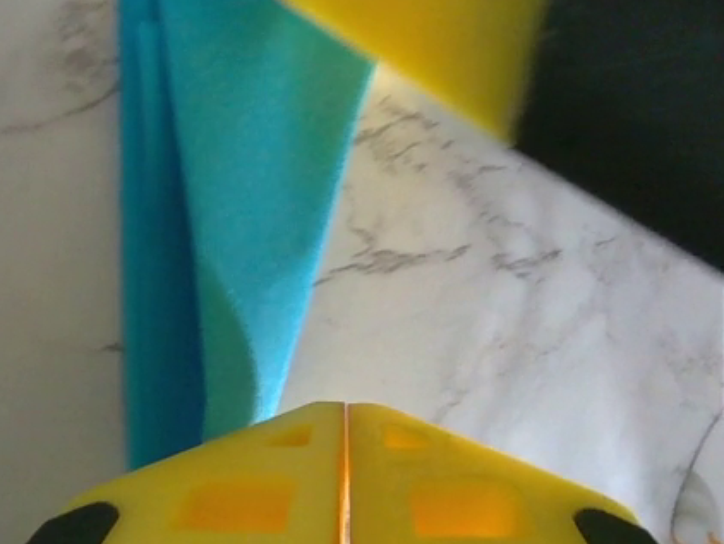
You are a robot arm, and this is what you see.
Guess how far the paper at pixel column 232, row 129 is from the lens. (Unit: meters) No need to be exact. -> 0.08
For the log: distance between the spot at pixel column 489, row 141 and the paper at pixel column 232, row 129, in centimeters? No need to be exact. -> 6
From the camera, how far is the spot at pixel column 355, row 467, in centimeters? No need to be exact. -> 7
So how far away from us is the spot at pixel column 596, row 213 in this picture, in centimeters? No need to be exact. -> 17
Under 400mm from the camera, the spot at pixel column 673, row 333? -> Yes
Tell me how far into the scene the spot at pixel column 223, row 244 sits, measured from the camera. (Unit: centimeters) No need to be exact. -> 9
